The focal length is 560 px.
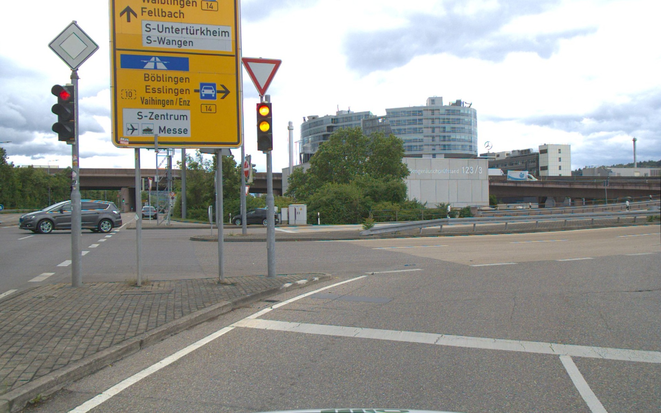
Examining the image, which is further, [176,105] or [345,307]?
[176,105]

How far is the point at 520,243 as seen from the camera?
2131cm

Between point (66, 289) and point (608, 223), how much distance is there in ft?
95.8

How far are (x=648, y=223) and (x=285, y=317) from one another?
98.2 feet

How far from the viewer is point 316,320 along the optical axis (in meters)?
7.32

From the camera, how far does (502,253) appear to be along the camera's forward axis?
1729 cm

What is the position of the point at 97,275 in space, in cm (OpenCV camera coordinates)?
(-526, 153, 1227)

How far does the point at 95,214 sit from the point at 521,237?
68.8ft

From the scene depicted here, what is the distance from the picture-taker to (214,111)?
33.2ft

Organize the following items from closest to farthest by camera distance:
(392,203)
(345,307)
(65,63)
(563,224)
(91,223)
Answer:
(345,307) → (65,63) → (91,223) → (563,224) → (392,203)

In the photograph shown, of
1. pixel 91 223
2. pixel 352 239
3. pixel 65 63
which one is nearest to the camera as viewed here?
pixel 65 63

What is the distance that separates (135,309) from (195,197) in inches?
2288

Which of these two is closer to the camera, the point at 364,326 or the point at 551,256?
the point at 364,326

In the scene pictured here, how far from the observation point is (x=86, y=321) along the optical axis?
6453mm

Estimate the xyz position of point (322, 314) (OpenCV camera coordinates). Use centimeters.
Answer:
(-19, 144, 758)

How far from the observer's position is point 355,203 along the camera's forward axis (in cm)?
5112

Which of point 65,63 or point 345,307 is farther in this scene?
point 65,63

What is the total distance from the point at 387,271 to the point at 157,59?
264 inches

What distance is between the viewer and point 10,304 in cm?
755

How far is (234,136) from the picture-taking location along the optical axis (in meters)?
10.2

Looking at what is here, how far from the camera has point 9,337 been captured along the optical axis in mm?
5726

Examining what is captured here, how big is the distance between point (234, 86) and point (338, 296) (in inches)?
163

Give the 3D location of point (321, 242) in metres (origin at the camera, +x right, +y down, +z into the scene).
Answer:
(-0.56, 1.50, 22.01)
